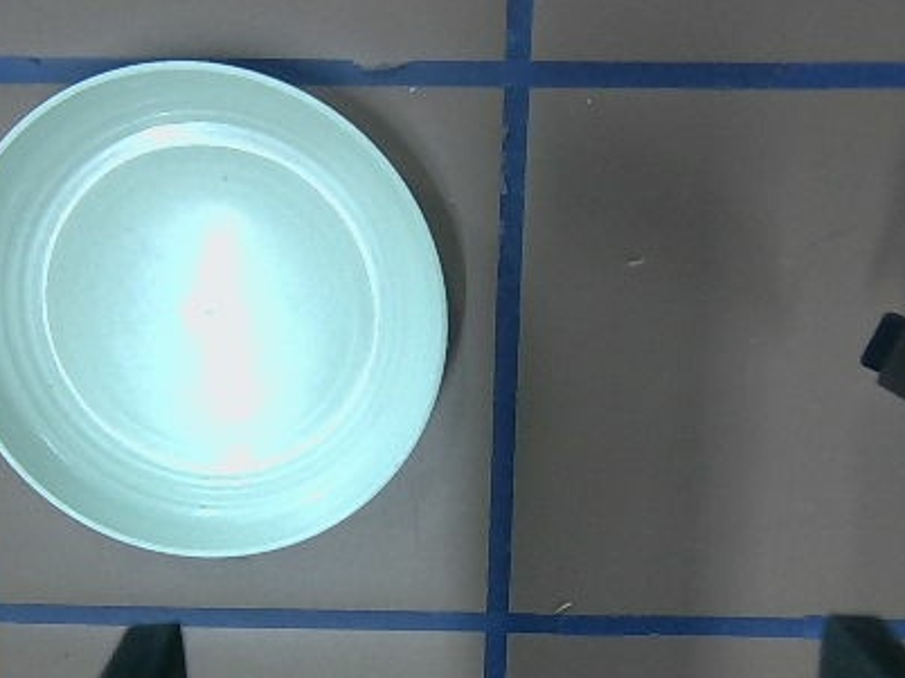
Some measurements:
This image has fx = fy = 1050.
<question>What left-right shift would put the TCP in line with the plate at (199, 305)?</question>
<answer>It's 4.3 inches left.</answer>
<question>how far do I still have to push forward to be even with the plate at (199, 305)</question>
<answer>I'd say 10.9 inches.</answer>
